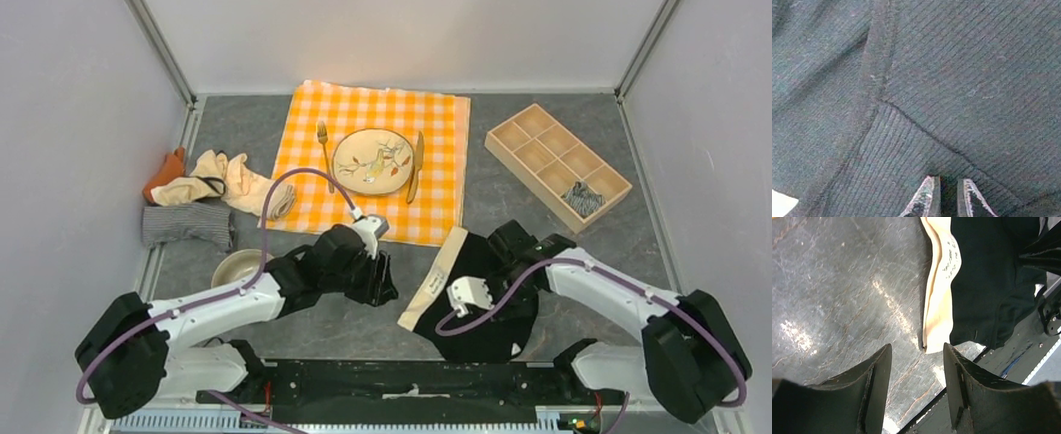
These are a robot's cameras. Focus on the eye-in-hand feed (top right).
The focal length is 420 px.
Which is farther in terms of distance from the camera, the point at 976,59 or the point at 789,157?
the point at 789,157

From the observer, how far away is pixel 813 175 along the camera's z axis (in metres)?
0.149

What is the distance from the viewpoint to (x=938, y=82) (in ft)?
0.426

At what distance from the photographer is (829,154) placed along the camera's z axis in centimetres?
14.4

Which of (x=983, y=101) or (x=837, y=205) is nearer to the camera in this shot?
(x=983, y=101)

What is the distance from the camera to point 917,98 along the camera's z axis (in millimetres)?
133

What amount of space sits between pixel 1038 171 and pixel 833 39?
79 millimetres

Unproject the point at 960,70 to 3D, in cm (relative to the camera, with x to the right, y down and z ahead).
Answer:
(1.4, -1.1, 12.8)

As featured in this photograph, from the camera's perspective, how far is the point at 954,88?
130 millimetres

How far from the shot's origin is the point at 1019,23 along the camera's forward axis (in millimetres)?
120

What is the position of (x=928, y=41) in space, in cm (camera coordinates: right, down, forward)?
(0.4, -2.0, 12.4)

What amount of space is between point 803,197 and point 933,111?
0.059 m

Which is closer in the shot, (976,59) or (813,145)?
(976,59)

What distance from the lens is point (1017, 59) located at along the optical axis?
12.5cm

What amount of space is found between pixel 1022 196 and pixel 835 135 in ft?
0.224

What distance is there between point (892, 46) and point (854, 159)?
42 mm

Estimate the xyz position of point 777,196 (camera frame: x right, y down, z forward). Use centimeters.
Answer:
(-5.2, 3.3, 15.9)

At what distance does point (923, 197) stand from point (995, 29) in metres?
0.053

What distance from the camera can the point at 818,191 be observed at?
5.89 inches

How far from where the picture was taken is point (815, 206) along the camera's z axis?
0.154 meters
